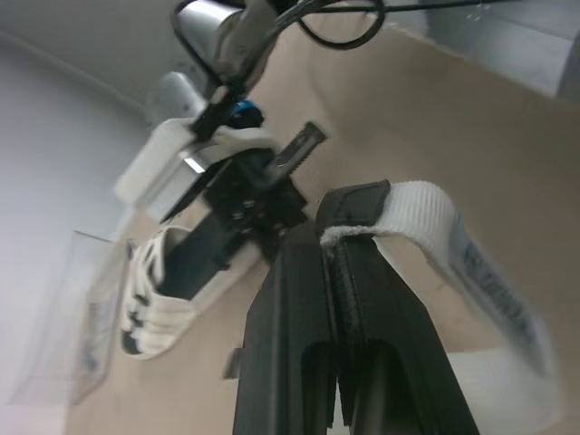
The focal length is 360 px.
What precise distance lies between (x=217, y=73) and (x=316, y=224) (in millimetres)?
214

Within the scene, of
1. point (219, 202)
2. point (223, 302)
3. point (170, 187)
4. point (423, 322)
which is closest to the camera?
point (423, 322)

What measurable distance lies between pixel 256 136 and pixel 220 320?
0.215m

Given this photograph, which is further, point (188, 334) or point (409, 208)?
point (188, 334)

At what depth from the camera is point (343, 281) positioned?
6.8cm

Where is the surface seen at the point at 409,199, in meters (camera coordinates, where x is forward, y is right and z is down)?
(0.085, 0.028, -0.003)

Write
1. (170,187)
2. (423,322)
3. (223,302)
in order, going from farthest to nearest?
(223,302) → (170,187) → (423,322)

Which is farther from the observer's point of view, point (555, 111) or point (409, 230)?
point (555, 111)

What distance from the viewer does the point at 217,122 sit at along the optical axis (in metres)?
0.186

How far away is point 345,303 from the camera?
0.065 metres

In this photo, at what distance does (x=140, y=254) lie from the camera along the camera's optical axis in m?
0.406

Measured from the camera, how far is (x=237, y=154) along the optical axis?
0.221 metres

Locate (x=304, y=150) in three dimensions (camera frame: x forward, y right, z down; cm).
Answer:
(21.7, 0.7, -3.8)

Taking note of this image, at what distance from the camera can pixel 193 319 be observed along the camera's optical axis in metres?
0.380

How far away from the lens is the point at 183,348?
41.2 cm

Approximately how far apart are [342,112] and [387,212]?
0.842ft

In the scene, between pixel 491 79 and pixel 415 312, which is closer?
pixel 415 312

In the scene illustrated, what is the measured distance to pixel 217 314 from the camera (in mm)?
373

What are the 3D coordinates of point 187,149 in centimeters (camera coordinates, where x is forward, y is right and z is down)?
(16.9, -5.0, -3.1)

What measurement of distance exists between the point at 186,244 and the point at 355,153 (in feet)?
0.634

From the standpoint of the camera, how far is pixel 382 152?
26.5cm

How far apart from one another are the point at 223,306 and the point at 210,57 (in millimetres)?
238

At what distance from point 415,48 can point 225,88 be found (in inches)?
6.82
